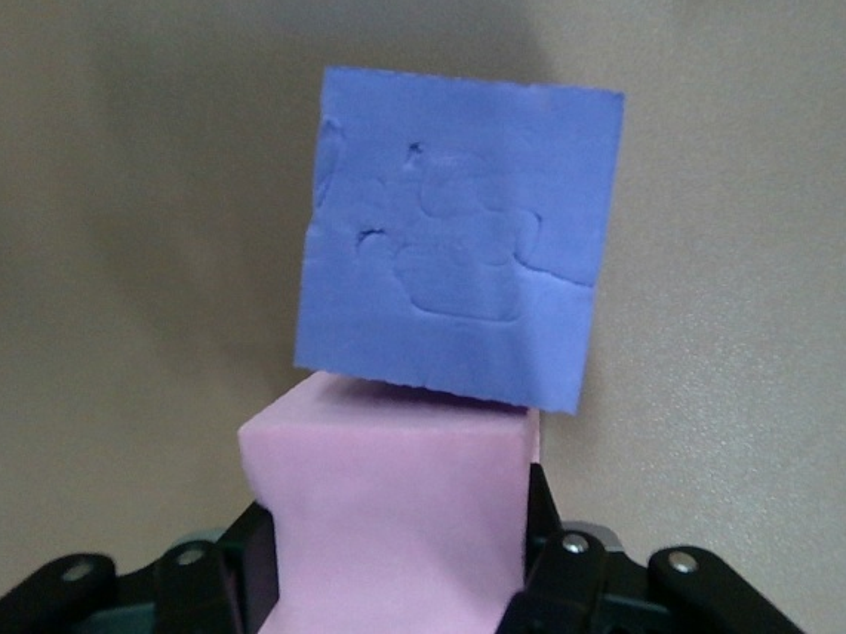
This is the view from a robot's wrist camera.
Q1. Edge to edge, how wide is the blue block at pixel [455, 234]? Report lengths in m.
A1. 0.055 meters

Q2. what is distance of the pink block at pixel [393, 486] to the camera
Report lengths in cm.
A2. 11.6 centimeters

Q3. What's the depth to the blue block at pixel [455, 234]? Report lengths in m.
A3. 0.108 meters

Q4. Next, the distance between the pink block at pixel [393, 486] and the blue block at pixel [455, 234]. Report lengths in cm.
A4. 5.2 centimeters

